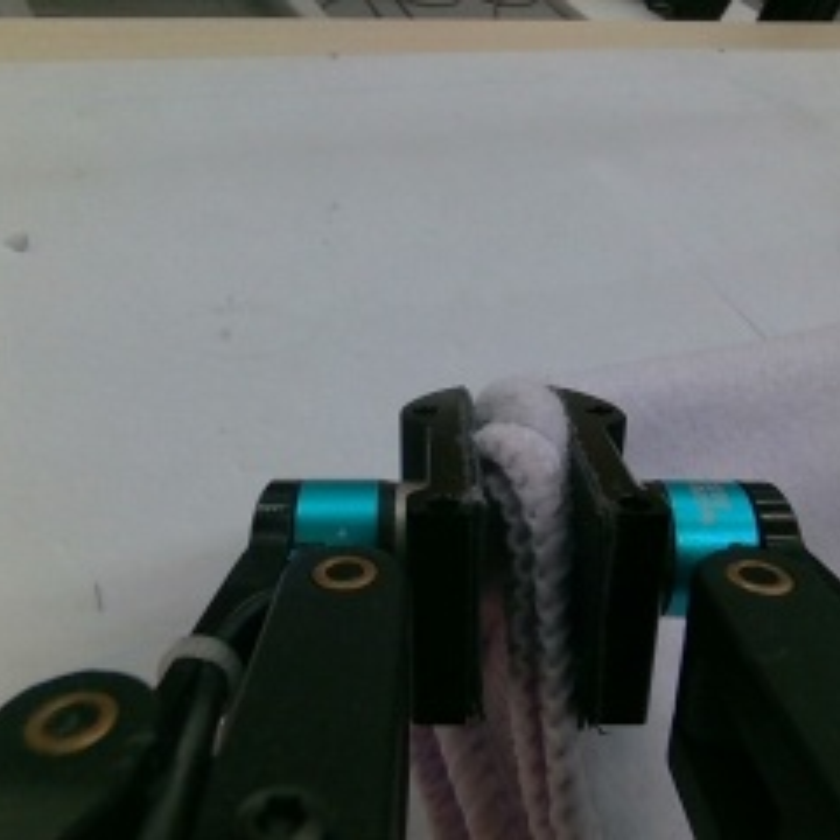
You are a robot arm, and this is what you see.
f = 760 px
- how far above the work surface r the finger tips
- I'd estimate 0.045 m.
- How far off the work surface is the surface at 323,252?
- Its height is 0.000 m.
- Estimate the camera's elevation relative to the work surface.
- It's 0.131 m up.
